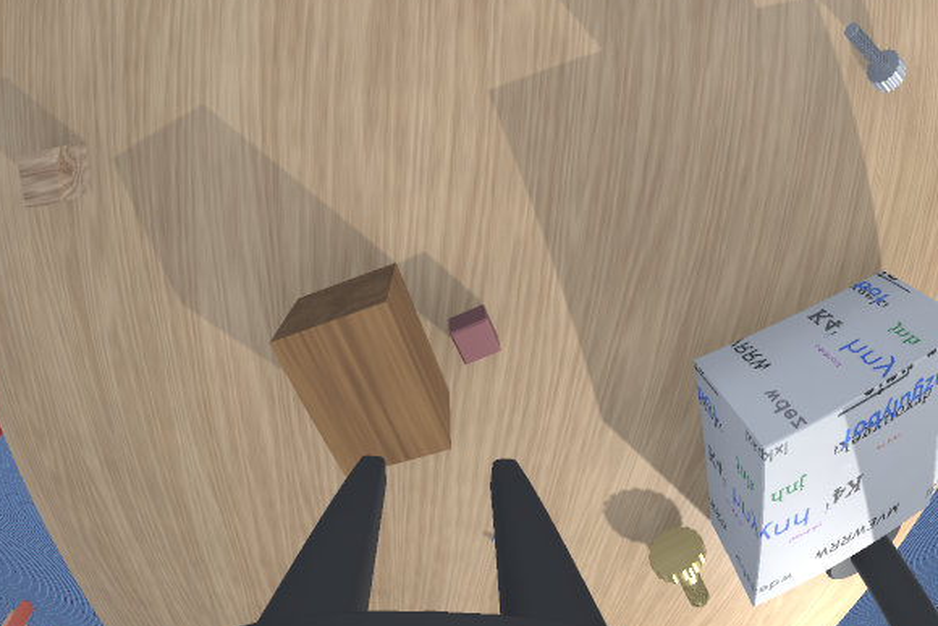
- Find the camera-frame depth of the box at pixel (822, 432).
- 0.171 m
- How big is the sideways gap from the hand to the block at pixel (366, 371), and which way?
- 0.029 m left
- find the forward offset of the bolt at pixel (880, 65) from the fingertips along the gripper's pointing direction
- 0.107 m
